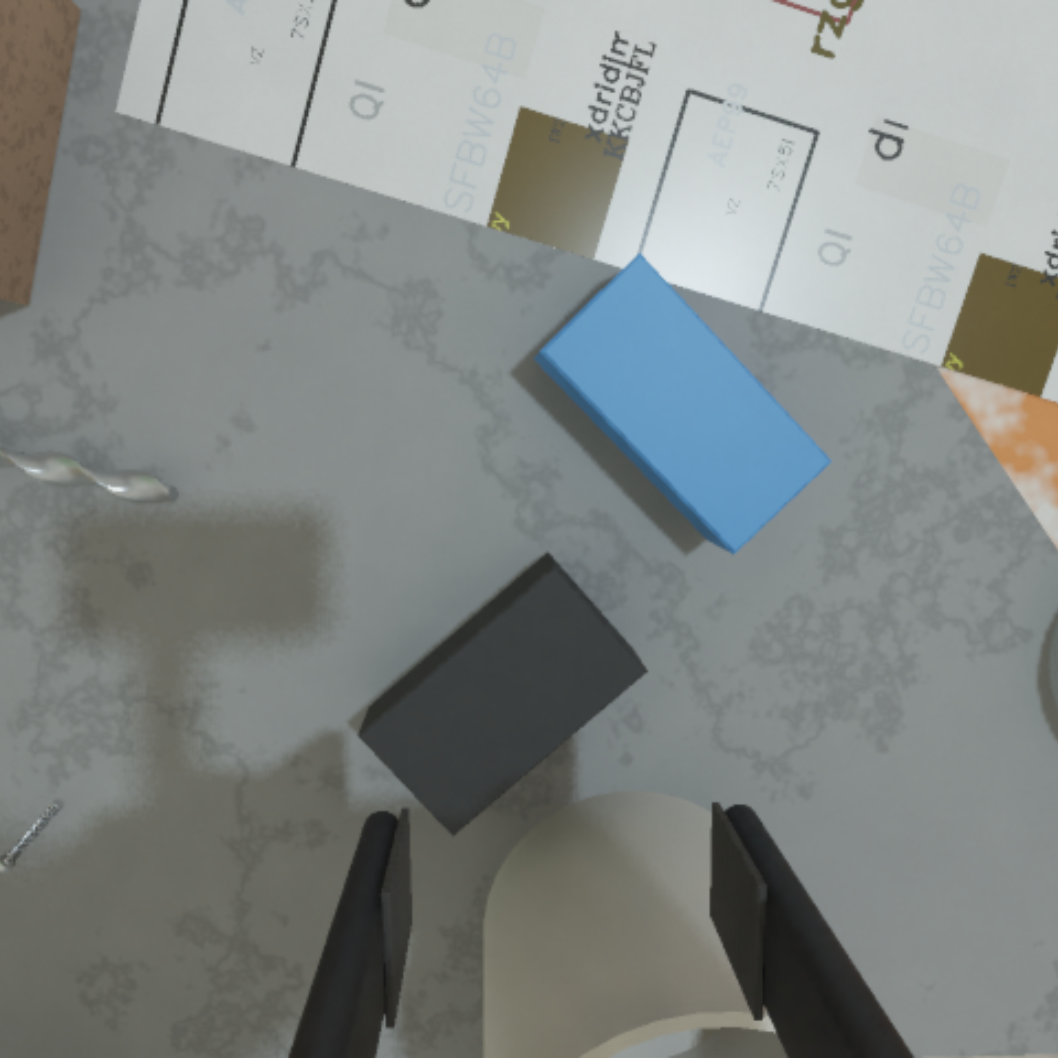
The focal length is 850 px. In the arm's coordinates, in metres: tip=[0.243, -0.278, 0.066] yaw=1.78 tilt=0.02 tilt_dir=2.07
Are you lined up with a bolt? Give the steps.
Bolt: at (27, 838)
Spot straight below the gripper: (537, 729)
Gap right in the image ≈ -0.139 m
Gap up in the image ≈ -0.036 m
Image right, in the arm's axes = (cos(yaw), sin(yaw)) = (cos(1.78), sin(1.78)) = (-0.208, 0.978)
Image up, in the arm's axes = (-sin(yaw), cos(yaw)) = (-0.978, -0.208)
Move = gap right × image right + gap up × image up = -0.139 × (-0.208, 0.978) + (-0.036) × (-0.978, -0.208) = (0.064, -0.128) m
Target = tip + move = (0.243, -0.278) + (0.064, -0.128) = (0.307, -0.406) m
Distance to move = √(0.064² + (-0.128)²) = 0.143 m
Lined up (within 0.02 m)? 0.143 ≥ 0.02, so no
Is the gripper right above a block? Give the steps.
Block: at (501, 695)
Spot straight below the gripper: (537, 729)
Gap right in the image ≈ -0.008 m
Gap up in the image ≈ 0.009 m
Image right, in the arm's axes = (cos(yaw), sin(yaw)) = (cos(1.78), sin(1.78)) = (-0.208, 0.978)
Image up, in the arm's axes = (-sin(yaw), cos(yaw)) = (-0.978, -0.208)
Move = gap right × image right + gap up × image up = -0.008 × (-0.208, 0.978) + 0.009 × (-0.978, -0.208) = (-0.007, -0.010) m
Target = tip + move = (0.243, -0.278) + (-0.007, -0.010) = (0.236, -0.288) m
Distance to move = √((-0.007)² + (-0.010)²) = 0.012 m
Lined up (within 0.02 m)? 0.012 < 0.02, so yes
